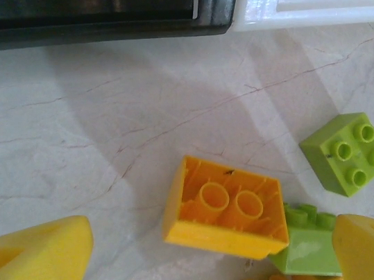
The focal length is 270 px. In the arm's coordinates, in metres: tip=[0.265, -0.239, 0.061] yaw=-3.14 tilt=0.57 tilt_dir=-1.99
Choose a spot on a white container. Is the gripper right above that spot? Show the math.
White container: at (339, 16)
Where the gripper would land: (205, 222)
Offset right in the image ≈ 0.061 m
Offset up in the image ≈ 0.085 m
Image right, in the arm's axes = (cos(yaw), sin(yaw)) = (cos(-3.14), sin(-3.14)) = (-1.000, -0.002)
Image up, in the arm's axes = (-sin(yaw), cos(yaw)) = (0.002, -1.000)
Move = offset right * image right + offset up * image up = 0.061 * (-1.000, -0.002) + 0.085 * (0.002, -1.000) = (-0.061, -0.085) m
Goal = tip + move = (0.265, -0.239) + (-0.061, -0.085) = (0.204, -0.324) m
Distance to move = sqrt((-0.061)^2 + (-0.085)^2) = 0.105 m
Lined up (within 0.02 m)? 0.105 >= 0.02, so no
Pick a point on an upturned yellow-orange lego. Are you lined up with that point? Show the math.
Upturned yellow-orange lego: at (224, 210)
Where the gripper would land: (205, 222)
Offset right in the image ≈ 0.012 m
Offset up in the image ≈ 0.000 m
Image right, in the arm's axes = (cos(yaw), sin(yaw)) = (cos(-3.14), sin(-3.14)) = (-1.000, -0.002)
Image up, in the arm's axes = (-sin(yaw), cos(yaw)) = (0.002, -1.000)
Move = offset right * image right + offset up * image up = 0.012 * (-1.000, -0.002) + 0.000 * (0.002, -1.000) = (-0.012, 0.000) m
Goal = tip + move = (0.265, -0.239) + (-0.012, 0.000) = (0.253, -0.239) m
Distance to move = sqrt((-0.012)^2 + 0.000^2) = 0.012 m
Lined up (within 0.02 m)? 0.012 < 0.02, so yes
